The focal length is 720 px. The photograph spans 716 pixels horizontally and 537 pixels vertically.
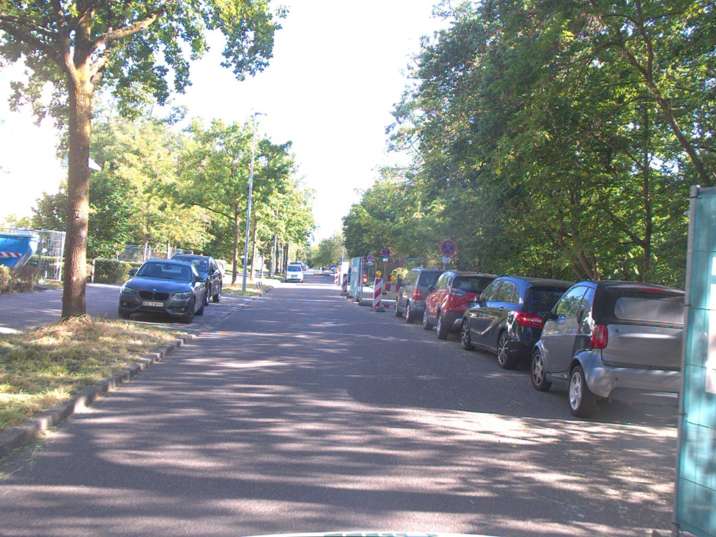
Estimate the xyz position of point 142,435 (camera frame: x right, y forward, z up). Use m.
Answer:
(-1.95, 6.53, -1.45)

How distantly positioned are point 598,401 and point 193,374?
5.39 meters

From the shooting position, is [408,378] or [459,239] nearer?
[408,378]

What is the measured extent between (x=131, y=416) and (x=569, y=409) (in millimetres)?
5055

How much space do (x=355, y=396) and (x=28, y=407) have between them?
3716 millimetres

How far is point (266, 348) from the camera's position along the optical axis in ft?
43.9

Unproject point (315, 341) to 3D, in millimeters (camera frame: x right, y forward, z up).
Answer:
(-877, 15000, -1445)

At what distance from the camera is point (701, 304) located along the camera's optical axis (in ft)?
13.1

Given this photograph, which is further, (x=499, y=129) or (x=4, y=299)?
(x=4, y=299)

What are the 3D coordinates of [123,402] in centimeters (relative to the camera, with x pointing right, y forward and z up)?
(-262, 802, -143)

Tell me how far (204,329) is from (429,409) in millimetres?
9698

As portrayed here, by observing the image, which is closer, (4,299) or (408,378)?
(408,378)

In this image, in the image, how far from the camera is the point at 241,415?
24.6 feet

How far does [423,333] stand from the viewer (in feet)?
59.3

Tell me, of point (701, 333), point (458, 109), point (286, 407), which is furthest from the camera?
point (458, 109)

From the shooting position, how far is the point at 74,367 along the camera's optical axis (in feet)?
31.7

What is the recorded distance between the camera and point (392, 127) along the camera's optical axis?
41.7 meters

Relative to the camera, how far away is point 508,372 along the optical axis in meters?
11.8

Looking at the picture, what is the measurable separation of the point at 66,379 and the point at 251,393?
2.21 meters

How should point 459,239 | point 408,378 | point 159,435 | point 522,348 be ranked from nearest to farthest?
point 159,435 → point 408,378 → point 522,348 → point 459,239

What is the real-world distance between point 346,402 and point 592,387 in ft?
9.07

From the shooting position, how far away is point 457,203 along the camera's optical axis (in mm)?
30105

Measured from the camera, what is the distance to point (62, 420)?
6.75 meters
